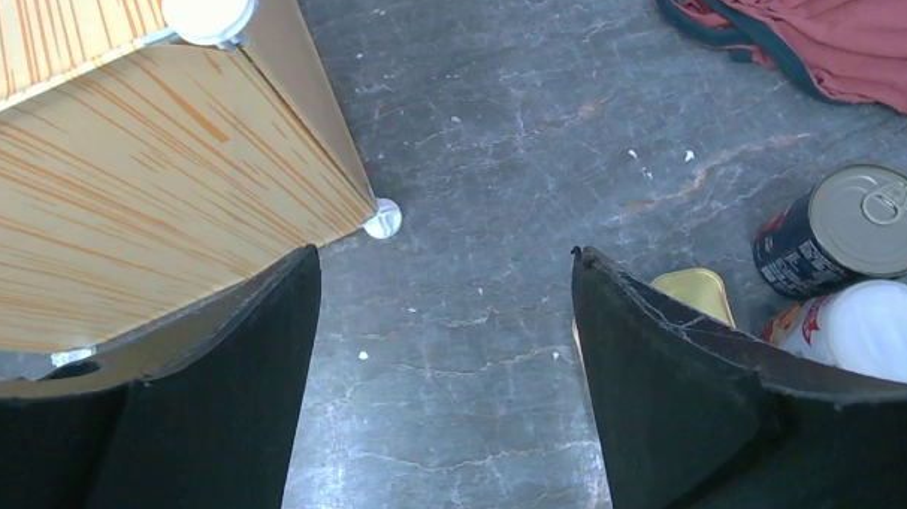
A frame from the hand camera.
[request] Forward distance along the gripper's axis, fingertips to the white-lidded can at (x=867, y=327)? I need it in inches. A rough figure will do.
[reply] 3 in
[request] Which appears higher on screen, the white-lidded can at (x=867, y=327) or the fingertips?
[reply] the fingertips
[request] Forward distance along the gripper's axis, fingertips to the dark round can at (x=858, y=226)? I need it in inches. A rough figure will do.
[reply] 5 in
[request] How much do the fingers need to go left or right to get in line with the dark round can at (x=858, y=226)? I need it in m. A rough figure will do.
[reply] right 0.26 m
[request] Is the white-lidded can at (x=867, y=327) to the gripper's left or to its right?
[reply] right
